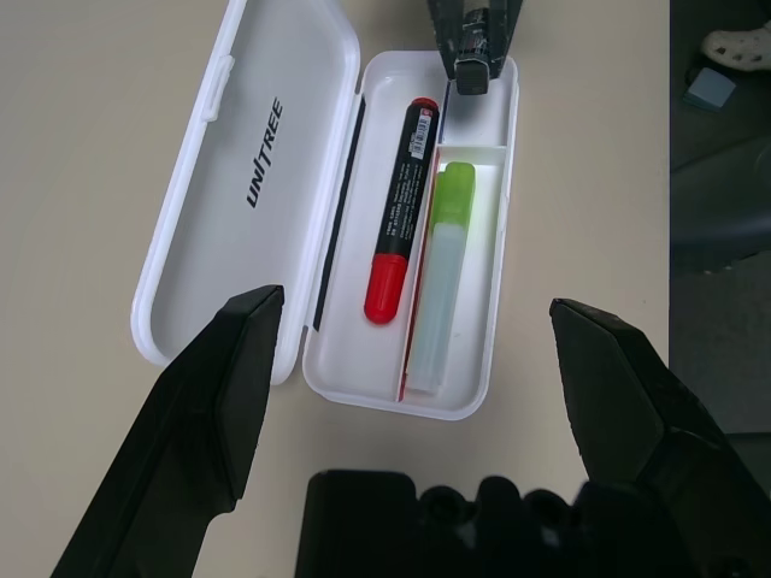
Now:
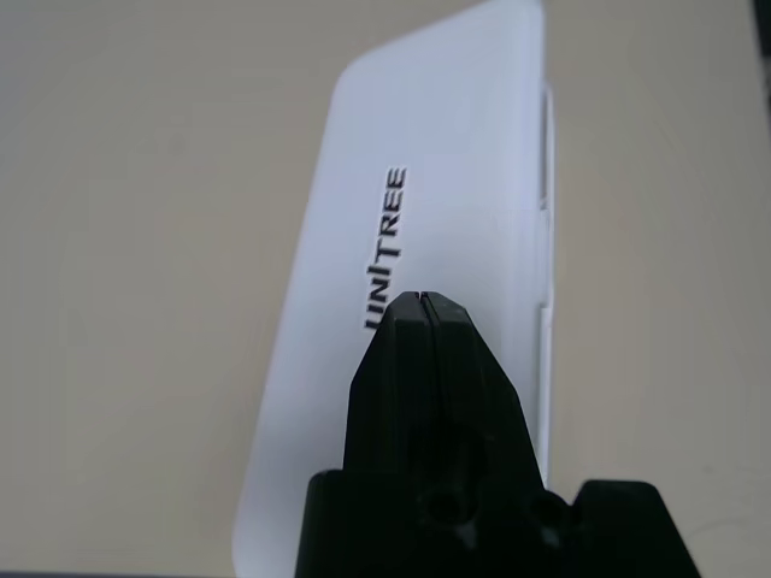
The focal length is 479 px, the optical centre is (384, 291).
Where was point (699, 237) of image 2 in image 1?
[604, 179]
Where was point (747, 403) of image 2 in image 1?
[620, 285]
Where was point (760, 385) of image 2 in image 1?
[629, 274]
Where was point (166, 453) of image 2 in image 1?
hidden
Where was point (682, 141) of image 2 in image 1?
[601, 112]
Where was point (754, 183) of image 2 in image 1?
[644, 143]
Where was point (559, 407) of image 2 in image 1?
[502, 289]
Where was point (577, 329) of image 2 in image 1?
[518, 239]
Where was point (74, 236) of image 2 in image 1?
[144, 169]
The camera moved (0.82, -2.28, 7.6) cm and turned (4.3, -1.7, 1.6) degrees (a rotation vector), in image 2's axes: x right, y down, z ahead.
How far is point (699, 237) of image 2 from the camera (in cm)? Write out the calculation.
Match in image 1: (604, 179)
Lens distortion: small
Without the rotation = (604, 179) rotated by (-4.3, 1.7, -1.6) degrees = (615, 209)
Parallax in x = 615 − 699 = -84 px
Pixels from centre = 615 − 384 = 231 px
Depth = (focal length × move right − pixels from centre × move ahead) / parallax = (479 × 0.82 − 231 × 7.6) / (-84) = (392.78 − 1755.6) / (-84) = -1362.82 / (-84) = 16.2 cm
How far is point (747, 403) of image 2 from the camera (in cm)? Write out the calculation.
Match in image 1: (620, 285)
Lens distortion: small
Without the rotation = (620, 285) rotated by (-4.3, 1.7, -1.6) degrees = (639, 314)
Parallax in x = 639 − 747 = -108 px
Pixels from centre = 639 − 384 = 255 px
Depth = (focal length × move right − pixels from centre × move ahead) / parallax = (479 × 0.82 − 255 × 7.6) / (-108) = (392.78 − 1938) / (-108) = -1545.22 / (-108) = 14.3 cm
